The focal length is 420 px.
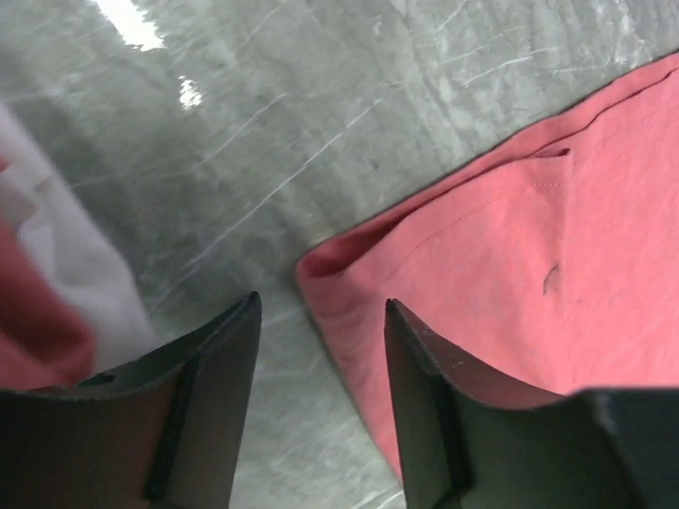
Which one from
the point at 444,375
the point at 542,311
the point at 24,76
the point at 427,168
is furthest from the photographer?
the point at 542,311

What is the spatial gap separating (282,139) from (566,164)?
0.462 feet

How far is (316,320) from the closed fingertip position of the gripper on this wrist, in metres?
0.02

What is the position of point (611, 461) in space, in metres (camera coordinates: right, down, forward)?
(0.021, 0.015, 0.031)

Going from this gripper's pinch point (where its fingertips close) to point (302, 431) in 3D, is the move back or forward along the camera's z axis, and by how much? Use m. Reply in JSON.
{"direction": "forward", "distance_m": 0.035}

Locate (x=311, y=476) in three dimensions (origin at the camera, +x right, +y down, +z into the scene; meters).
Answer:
(-0.013, 0.105, 0.197)

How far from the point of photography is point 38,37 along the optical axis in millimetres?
103

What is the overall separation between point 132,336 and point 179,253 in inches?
1.17

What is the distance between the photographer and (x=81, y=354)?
0.333ft

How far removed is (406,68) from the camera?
148mm

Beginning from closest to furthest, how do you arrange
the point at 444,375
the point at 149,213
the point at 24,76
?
the point at 444,375, the point at 24,76, the point at 149,213

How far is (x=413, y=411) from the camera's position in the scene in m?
0.09

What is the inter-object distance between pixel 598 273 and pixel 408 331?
0.626 ft

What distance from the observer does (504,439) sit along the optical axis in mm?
48

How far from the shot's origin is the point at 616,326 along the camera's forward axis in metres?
0.27

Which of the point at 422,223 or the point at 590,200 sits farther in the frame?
the point at 590,200

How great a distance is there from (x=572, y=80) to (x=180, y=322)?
193 millimetres

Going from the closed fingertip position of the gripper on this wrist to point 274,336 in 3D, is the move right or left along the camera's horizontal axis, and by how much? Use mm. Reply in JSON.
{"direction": "left", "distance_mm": 19}

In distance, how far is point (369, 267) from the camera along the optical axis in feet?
0.54

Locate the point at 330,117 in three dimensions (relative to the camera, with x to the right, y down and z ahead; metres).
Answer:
(-0.003, -0.048, 0.142)

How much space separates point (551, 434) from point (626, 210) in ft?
0.81

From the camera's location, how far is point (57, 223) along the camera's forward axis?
0.11 m

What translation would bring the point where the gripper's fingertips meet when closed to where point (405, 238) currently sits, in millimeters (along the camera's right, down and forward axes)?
(33, -25, 18)

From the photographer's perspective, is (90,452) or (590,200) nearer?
(90,452)

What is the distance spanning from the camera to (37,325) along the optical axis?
9.7 centimetres

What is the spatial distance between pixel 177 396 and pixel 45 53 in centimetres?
9.5

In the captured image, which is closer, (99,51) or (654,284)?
(99,51)
